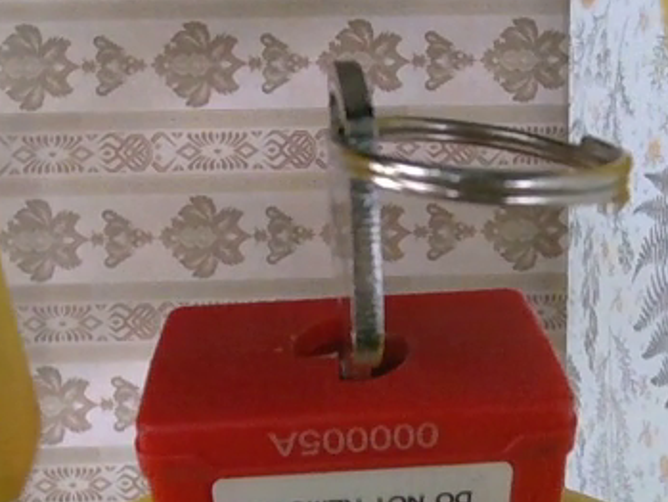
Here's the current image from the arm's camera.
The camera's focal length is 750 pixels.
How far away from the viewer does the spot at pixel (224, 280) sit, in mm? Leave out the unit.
631
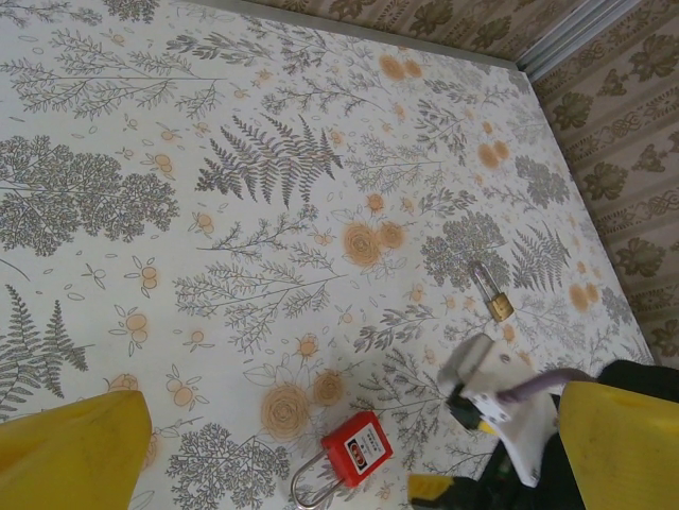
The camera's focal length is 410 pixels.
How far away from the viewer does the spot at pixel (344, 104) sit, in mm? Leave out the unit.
468
